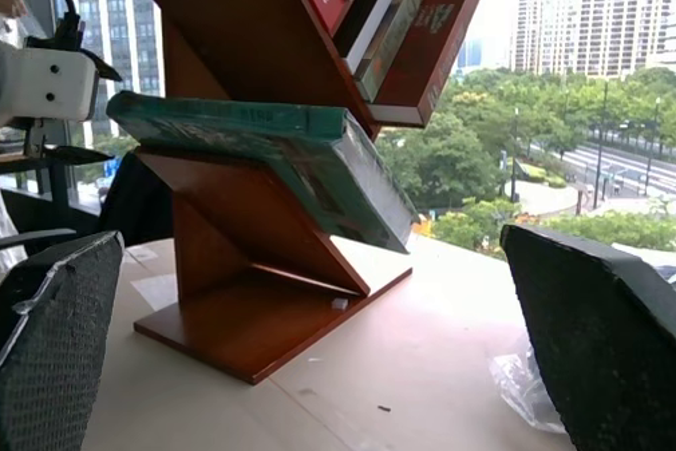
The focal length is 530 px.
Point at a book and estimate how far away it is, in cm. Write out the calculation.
Pixel: (412, 86)
Edges: (414, 22), (459, 45)
Size in the image = sqrt((459 - 414)^2 + (45 - 22)^2) = 51 px
Real size: about 4.5 cm
Depth = focal length * real size / size in the image = 530 * 4.5 / 51 = 46.8 cm
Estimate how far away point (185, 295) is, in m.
0.537
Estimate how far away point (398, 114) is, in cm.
44.5
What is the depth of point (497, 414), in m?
0.348
